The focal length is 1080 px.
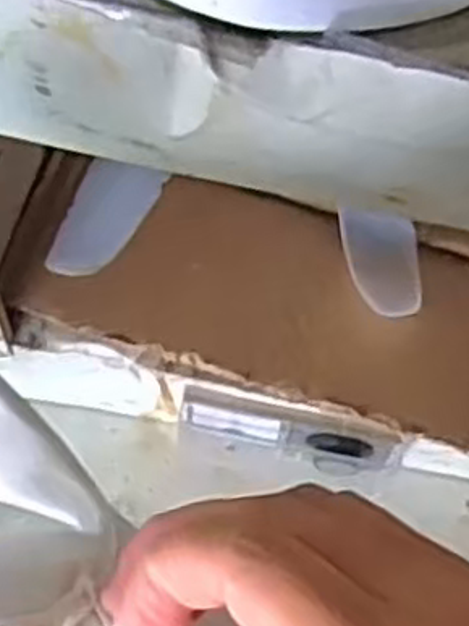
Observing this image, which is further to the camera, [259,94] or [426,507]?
[426,507]

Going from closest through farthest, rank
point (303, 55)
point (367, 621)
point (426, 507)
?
point (367, 621) → point (303, 55) → point (426, 507)

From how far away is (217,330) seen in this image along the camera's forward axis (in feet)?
1.879

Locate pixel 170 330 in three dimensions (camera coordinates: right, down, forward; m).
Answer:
(-0.034, 0.009, 0.571)

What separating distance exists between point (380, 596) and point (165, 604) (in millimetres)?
48

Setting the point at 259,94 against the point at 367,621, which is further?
the point at 259,94

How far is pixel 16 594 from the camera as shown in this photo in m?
0.249

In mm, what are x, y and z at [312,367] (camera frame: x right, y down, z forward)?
(41, 29, 572)

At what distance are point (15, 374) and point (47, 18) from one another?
1.136 ft

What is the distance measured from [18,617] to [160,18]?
0.166 m

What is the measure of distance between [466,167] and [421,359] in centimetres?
25.4

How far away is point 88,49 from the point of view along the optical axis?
1.039 ft

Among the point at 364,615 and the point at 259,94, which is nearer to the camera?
the point at 364,615

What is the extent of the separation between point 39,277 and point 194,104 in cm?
27.3

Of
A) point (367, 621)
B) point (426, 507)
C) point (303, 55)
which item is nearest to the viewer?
point (367, 621)

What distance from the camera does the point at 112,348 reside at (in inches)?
22.53

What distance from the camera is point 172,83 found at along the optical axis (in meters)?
0.324

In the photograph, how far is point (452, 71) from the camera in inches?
12.06

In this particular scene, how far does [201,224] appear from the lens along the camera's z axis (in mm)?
586

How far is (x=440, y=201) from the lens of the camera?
35.3 cm

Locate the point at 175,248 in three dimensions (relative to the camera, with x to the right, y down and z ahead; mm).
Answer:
(-32, -35, 581)

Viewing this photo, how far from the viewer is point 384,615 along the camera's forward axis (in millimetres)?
211

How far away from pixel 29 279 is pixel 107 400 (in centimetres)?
9.7
